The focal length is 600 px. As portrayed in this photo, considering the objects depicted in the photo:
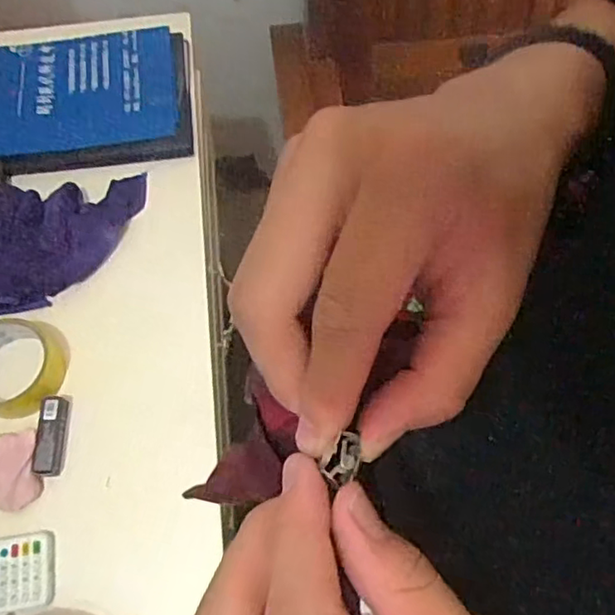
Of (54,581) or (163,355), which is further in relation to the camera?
(163,355)

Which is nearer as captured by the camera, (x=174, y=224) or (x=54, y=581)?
(x=54, y=581)

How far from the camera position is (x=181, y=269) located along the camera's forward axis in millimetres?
634

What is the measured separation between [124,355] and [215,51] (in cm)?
66.9

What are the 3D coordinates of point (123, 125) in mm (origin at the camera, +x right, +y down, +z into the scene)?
(-202, -199, 655)

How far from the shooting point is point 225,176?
1246mm

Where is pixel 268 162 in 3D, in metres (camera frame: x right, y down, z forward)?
(-0.081, -0.296, 1.228)

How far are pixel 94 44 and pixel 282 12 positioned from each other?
0.404 meters

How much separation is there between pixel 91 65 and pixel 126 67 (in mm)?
39

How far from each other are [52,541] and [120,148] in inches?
15.50

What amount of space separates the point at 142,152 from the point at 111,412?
281 mm

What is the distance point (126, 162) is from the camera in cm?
65.1

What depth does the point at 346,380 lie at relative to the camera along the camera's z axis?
17.0cm

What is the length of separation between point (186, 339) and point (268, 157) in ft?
2.303

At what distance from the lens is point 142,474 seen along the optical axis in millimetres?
544

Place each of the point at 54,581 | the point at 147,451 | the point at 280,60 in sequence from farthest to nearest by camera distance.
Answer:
1. the point at 280,60
2. the point at 147,451
3. the point at 54,581

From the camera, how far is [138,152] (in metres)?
0.649

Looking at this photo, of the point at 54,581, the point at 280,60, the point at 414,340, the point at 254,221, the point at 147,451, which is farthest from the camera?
the point at 254,221

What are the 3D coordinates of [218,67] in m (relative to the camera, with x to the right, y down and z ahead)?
(-0.160, -0.430, 1.070)

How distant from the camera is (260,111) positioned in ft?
3.813

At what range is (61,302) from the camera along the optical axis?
588 mm

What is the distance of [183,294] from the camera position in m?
0.628
